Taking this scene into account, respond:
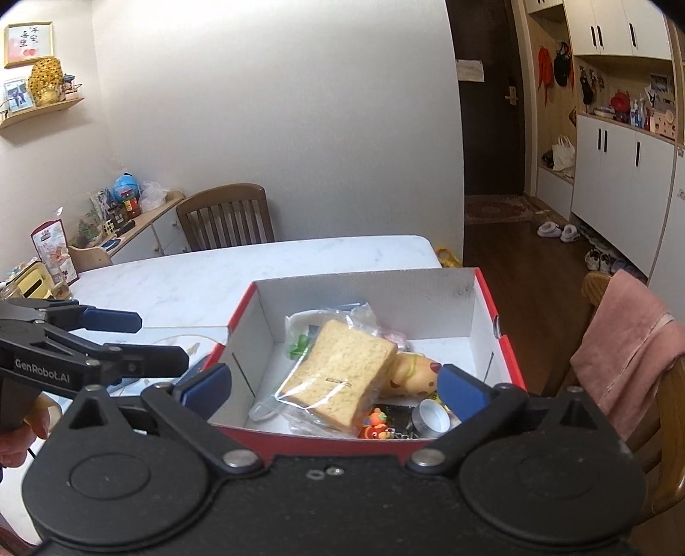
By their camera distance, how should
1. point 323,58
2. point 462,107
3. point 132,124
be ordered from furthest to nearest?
point 462,107 → point 132,124 → point 323,58

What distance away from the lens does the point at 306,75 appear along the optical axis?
1063 mm

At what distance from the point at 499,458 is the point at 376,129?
4.376ft

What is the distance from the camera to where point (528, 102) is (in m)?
2.133

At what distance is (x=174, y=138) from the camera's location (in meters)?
1.211

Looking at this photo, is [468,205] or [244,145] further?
[468,205]

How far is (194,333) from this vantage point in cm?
50.8

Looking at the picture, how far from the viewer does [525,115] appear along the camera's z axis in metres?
2.235

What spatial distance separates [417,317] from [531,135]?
2931 mm

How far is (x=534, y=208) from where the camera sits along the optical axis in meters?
2.445

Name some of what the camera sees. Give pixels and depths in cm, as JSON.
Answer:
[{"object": "little orange toy", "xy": [376, 428], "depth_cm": 26.9}, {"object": "bread", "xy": [342, 377], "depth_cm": 29.9}]

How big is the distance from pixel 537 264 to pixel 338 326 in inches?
77.48

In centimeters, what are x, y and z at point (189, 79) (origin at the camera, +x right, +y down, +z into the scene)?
(-64.9, -93.3, 105.7)

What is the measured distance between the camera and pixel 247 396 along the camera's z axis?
351 mm

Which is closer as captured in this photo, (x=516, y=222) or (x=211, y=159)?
(x=211, y=159)

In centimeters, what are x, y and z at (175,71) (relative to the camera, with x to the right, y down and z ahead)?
(-72.0, -98.4, 102.9)

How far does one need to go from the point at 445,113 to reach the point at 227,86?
0.919 metres

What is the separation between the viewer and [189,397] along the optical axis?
3.50 inches
